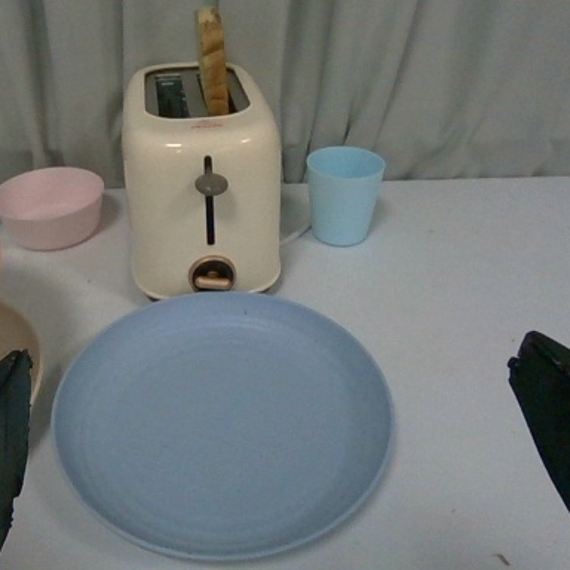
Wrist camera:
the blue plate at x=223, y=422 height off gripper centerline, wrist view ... Down: 25 cm.
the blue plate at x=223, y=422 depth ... 41 cm.
